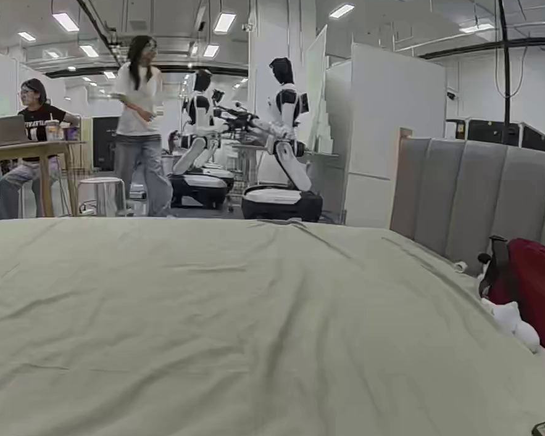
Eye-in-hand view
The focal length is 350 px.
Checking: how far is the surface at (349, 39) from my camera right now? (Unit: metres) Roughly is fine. approx. 7.33 m
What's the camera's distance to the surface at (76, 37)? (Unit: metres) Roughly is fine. approx. 6.67 m
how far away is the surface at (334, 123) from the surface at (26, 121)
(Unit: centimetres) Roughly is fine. approx. 281 cm
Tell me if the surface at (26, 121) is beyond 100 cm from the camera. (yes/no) yes
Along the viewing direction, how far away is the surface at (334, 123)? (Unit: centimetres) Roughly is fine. approx. 361 cm
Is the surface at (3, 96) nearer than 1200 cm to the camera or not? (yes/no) yes
